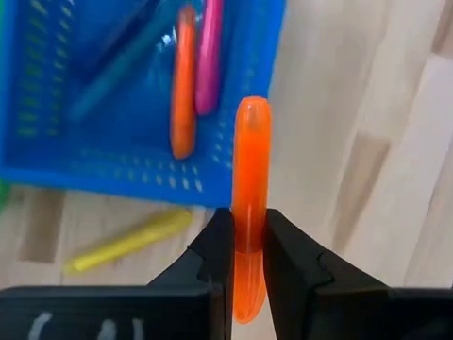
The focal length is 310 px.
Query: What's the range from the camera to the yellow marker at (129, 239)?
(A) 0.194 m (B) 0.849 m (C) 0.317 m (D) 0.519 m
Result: A
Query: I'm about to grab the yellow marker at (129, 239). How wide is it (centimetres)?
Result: 1.5 cm
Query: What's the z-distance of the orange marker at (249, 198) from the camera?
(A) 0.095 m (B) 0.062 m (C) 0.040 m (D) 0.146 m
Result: A
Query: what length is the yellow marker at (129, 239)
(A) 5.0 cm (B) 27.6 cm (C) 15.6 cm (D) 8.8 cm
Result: D
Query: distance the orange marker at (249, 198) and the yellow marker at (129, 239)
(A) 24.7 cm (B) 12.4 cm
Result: B
